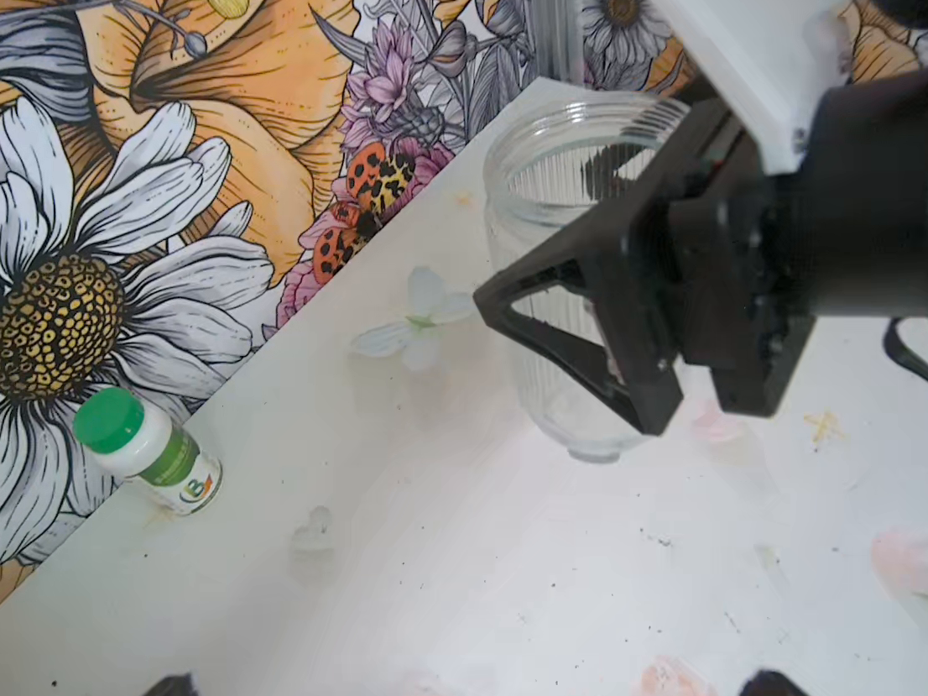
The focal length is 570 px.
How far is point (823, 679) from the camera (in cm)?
30.7
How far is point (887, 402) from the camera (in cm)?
38.3
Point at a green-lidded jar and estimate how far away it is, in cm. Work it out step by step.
Position in the image: (128, 436)
Opposite edges: (82, 406), (215, 492)
Apparent span = sqrt((215 - 82)^2 + (492 - 406)^2) = 158 px
Physical span: about 10.5 cm
Depth = focal length * physical span / apparent span = 570 * 10.5 / 158 = 37.9 cm
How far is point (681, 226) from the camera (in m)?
0.132
